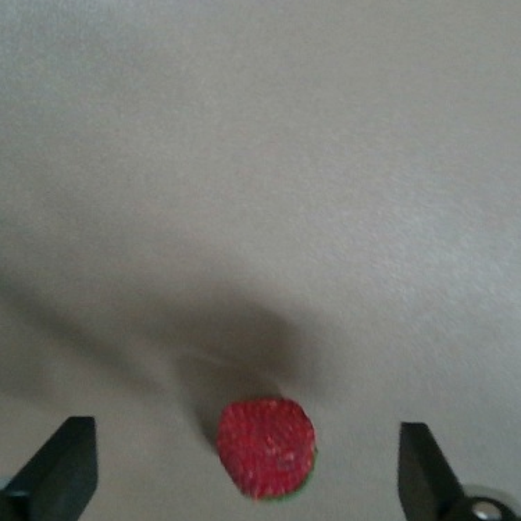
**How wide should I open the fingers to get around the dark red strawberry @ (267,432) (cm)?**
2.8 cm

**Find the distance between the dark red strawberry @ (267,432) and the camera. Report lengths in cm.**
15.1 cm

